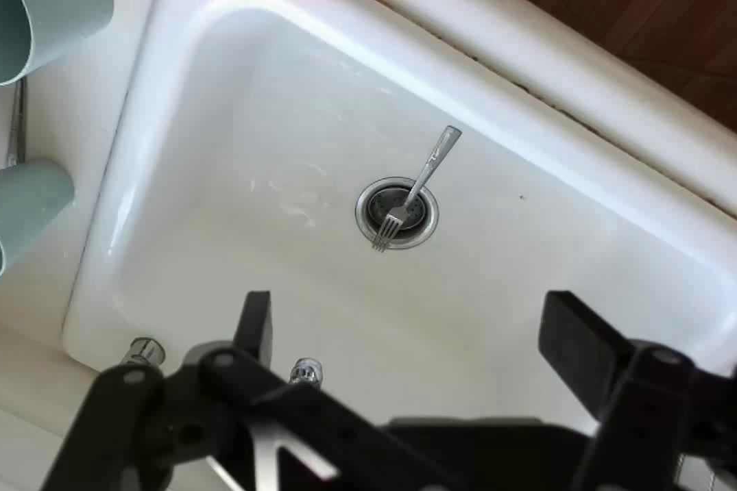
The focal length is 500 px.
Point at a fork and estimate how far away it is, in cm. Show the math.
Pixel: (396, 214)
Opposite edges: (375, 249), (454, 127)
Span in pixels = sqrt((454 - 375)^2 + (249 - 127)^2) = 145 px
Actual span ≈ 20.3 cm
Depth = focal length * actual span / span in pixels = 500 * 20.3 / 145 = 70.0 cm
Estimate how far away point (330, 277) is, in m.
0.759
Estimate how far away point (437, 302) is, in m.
0.744
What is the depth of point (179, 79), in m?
0.443
